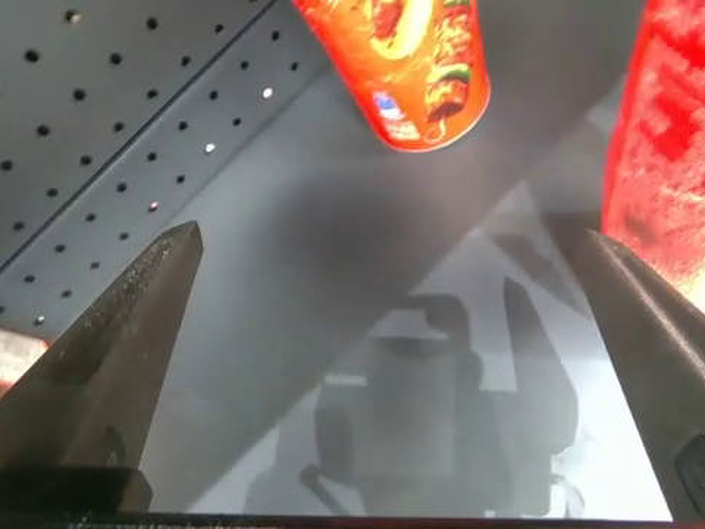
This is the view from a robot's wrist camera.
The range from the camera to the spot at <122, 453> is 83 mm.
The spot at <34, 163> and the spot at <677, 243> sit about 270 mm from each other.
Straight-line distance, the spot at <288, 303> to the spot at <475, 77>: 146 mm.
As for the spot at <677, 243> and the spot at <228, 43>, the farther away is the spot at <228, 43>.
